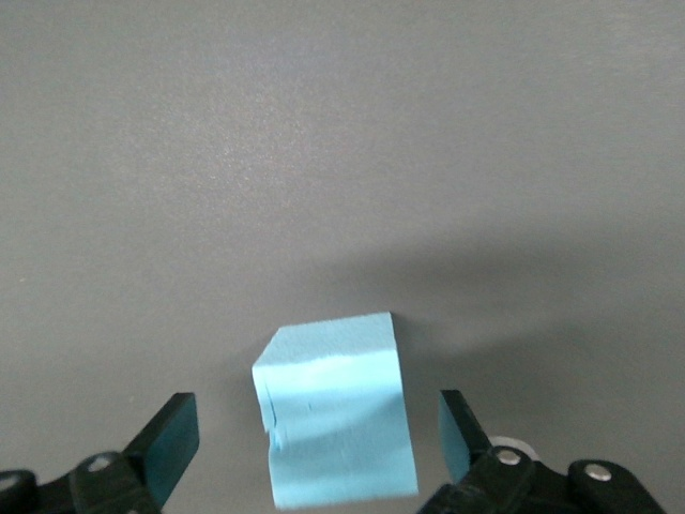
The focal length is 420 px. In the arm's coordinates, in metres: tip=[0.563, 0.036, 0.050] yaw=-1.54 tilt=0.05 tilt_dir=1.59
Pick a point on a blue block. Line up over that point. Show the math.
Blue block: at (337, 412)
Going straight down, the gripper lands at: (319, 418)
Offset right in the image ≈ 0.008 m
Offset up in the image ≈ 0.007 m
Image right, in the arm's axes = (cos(yaw), sin(yaw)) = (cos(-1.54), sin(-1.54)) = (0.031, -1.000)
Image up, in the arm's axes = (-sin(yaw), cos(yaw)) = (1.000, 0.031)
Move = offset right × image right + offset up × image up = 0.008 × (0.031, -1.000) + 0.007 × (1.000, 0.031) = (0.007, -0.008) m
Target = tip + move = (0.563, 0.036) + (0.007, -0.008) = (0.570, 0.028) m
Distance to move = √(0.007² + (-0.008)²) = 0.011 m
Lined up before the move (within 0.02 m)? 0.011 < 0.02, so yes
